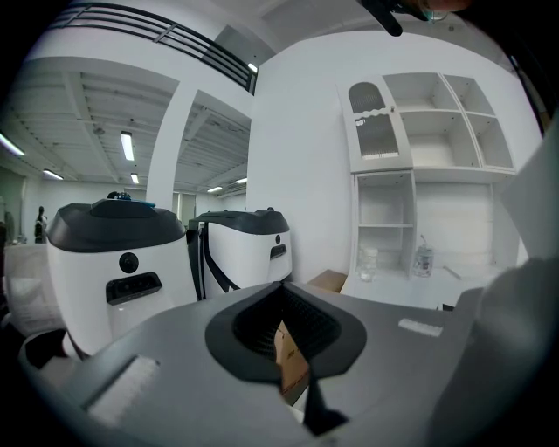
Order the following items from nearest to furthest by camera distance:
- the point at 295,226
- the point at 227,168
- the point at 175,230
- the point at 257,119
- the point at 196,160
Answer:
the point at 175,230 < the point at 295,226 < the point at 257,119 < the point at 196,160 < the point at 227,168

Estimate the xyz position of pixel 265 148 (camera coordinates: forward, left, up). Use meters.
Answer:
(1.261, 0.170, 0.754)

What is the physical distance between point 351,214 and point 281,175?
66.8 centimetres

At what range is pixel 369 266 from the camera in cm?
47.2

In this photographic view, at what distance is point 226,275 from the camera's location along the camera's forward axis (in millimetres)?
574

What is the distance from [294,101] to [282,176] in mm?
795

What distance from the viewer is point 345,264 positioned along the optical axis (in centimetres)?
79.7

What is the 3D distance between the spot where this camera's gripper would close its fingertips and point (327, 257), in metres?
0.852

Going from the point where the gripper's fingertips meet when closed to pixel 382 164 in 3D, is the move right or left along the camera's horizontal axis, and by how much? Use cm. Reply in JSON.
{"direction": "right", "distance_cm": 44.5}

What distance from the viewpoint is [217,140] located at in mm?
2150

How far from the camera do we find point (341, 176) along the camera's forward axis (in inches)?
31.94

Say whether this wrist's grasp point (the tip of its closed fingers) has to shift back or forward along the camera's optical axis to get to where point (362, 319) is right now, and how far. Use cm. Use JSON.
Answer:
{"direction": "back", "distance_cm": 6.1}

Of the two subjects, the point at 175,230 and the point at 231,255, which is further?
the point at 231,255

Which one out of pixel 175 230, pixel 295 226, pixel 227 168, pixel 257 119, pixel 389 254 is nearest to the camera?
pixel 175 230

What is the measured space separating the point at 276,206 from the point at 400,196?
931 mm

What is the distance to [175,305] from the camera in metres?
0.327

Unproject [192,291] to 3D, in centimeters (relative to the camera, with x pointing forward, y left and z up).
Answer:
(42.3, 34.8, -27.5)

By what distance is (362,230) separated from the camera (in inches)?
29.20

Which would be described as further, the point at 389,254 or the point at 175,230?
the point at 389,254

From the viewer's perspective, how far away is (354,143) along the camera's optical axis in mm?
550

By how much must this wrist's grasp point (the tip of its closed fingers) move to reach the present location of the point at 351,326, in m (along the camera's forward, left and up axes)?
(-0.064, -0.024, 0.006)

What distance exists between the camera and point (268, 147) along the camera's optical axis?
1232 mm

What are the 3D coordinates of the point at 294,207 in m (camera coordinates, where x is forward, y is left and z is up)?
(1.050, -0.107, 0.112)

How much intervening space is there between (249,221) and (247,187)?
0.942m

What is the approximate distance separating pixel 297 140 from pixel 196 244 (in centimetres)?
108.9

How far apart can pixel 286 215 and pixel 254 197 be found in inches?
18.26

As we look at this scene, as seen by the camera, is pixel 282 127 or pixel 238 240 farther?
pixel 282 127
